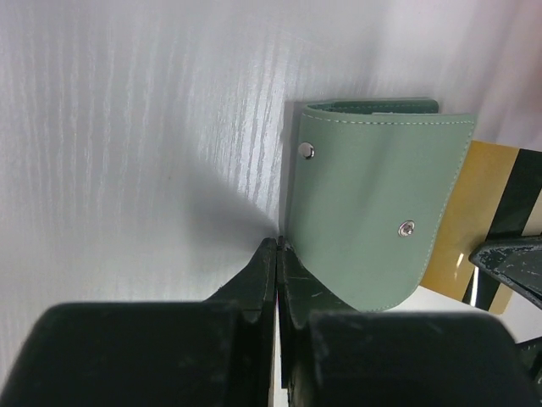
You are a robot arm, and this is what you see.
What depth would a depth sensor at the camera report for the gold credit card at x=478, y=203 (inches)? Leave out the unit.
6.1
What depth would a depth sensor at the camera report for the spot at x=21, y=30 (inches)? Leave out the unit.
3.4
What depth would a depth sensor at the camera report for the spot at x=135, y=263 (inches)? Leave out the unit.
5.0
What depth would a depth sensor at the camera report for the spot at x=252, y=92 (inches)? Leave out the unit.
4.7
